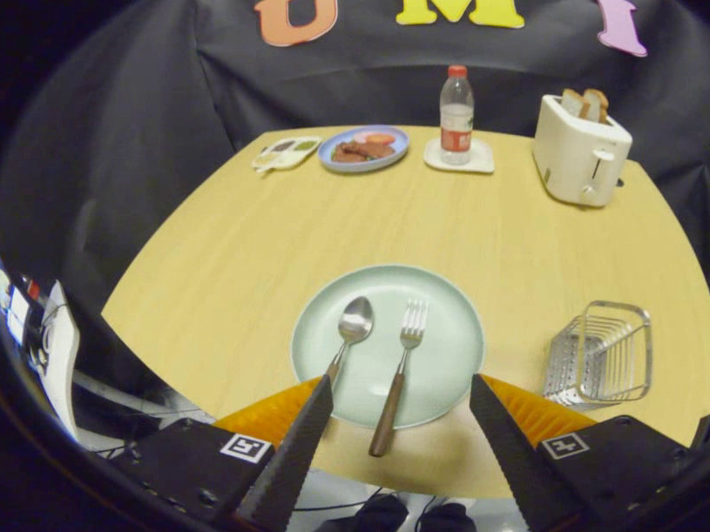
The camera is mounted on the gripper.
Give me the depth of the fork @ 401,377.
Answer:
Around 24.6 centimetres.
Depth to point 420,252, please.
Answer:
Somewhere near 36.5 centimetres.
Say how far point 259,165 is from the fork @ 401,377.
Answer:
60.2 centimetres or so.
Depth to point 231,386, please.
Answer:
Its depth is about 28.6 centimetres.
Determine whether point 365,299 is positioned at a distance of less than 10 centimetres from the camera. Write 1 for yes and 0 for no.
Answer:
0
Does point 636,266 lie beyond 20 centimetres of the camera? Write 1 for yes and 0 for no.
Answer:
1
